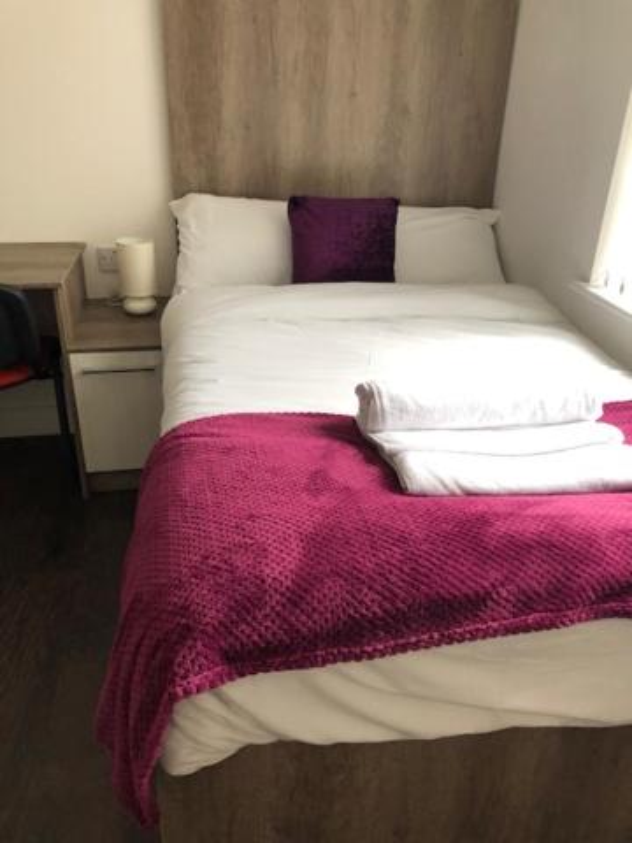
The nightstand drawer nearer to the lens than the folded white towel at (499, 439)? True or false?
false
Depth-wise, the white cylindrical lamp or the spot at pixel (167, 594): which comes first?
the spot at pixel (167, 594)
Distance of the purple velvet cushion at (343, 239) from the lens?
3.80 metres
